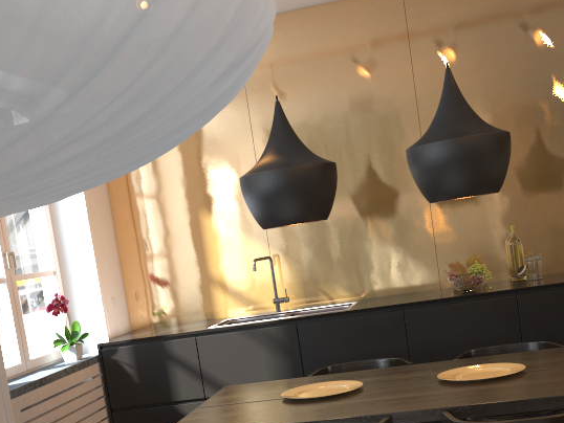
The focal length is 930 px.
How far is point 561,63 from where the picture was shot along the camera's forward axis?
5.90 meters

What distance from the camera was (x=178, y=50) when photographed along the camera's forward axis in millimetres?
888

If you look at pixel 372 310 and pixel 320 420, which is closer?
pixel 320 420

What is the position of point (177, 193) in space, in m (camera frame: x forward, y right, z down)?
(6.33, -0.71, -0.12)

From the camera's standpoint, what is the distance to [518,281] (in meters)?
5.73

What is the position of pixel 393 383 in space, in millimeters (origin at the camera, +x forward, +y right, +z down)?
(3931, 478, 734)

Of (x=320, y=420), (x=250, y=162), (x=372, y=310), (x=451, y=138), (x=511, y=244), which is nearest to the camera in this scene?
(x=320, y=420)

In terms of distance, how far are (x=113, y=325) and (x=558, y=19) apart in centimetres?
336

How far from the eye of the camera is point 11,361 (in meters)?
24.5

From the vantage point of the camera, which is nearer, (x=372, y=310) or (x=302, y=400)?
(x=302, y=400)

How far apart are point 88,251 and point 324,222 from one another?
1.55m

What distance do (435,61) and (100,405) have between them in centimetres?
300

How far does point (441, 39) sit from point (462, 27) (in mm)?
139

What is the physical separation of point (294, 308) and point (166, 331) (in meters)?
0.89

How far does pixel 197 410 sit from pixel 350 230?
2.44 meters

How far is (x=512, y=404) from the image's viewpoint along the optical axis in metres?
3.25

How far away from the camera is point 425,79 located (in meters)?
6.05

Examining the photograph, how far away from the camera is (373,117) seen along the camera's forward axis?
20.0ft

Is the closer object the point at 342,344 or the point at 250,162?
the point at 342,344

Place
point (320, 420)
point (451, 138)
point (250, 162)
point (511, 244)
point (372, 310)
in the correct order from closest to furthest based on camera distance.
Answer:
point (320, 420) → point (451, 138) → point (372, 310) → point (511, 244) → point (250, 162)

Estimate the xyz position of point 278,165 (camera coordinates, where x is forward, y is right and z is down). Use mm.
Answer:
(3801, -16, -179)

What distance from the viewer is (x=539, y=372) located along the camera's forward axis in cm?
372

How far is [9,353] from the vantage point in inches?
966
